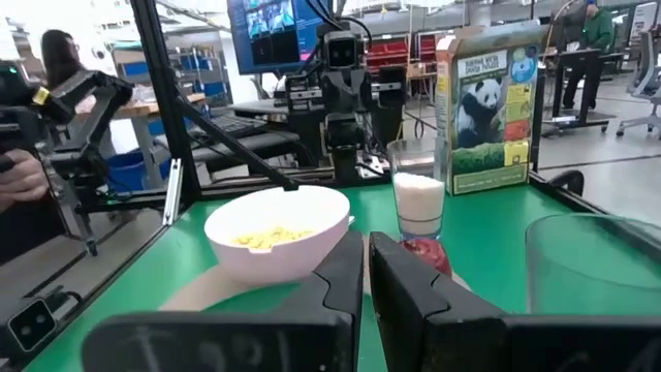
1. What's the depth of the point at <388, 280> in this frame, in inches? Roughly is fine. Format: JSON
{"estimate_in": 3}
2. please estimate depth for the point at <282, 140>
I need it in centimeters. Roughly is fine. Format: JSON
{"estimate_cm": 110}
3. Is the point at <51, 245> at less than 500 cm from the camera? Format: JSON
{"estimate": true}
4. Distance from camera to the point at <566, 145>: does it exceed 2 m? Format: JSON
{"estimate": true}
